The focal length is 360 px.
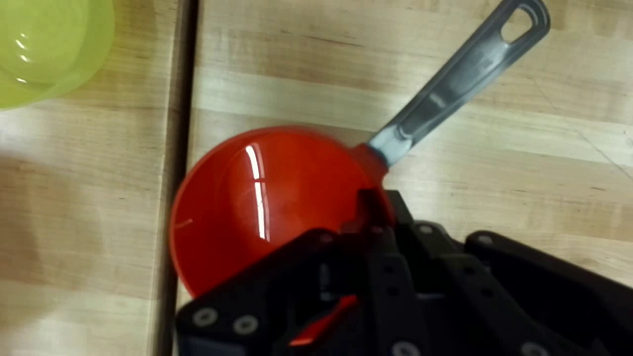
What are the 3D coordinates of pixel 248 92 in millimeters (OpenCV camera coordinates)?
(-45, -58, 240)

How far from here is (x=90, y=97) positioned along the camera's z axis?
0.788ft

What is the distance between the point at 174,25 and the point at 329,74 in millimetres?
104

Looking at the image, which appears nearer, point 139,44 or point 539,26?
point 539,26

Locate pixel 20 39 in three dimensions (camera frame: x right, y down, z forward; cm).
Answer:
(-19.1, -9.0, 23.3)

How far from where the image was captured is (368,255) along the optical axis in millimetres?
105

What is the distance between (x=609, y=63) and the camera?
0.773 feet

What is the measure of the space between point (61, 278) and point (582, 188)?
1.220ft

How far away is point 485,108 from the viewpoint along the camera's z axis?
0.241 metres

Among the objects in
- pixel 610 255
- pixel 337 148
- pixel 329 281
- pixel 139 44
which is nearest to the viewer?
pixel 329 281

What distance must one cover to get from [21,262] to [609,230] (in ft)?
1.366

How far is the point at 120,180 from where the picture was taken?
249 mm

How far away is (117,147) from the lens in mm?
246

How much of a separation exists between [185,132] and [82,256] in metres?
0.116

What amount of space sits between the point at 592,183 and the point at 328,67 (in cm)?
19.6

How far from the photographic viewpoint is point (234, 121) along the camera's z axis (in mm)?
244

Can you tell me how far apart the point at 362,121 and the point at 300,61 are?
0.185ft

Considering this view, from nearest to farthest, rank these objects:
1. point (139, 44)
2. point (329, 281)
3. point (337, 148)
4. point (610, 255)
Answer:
point (329, 281) → point (337, 148) → point (139, 44) → point (610, 255)

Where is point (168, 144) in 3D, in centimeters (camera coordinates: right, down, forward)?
(-10.1, -2.4, 24.6)

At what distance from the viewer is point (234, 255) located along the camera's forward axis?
176mm

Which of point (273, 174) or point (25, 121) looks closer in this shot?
point (273, 174)

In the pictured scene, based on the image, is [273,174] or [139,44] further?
[139,44]

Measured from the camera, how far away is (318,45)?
235mm
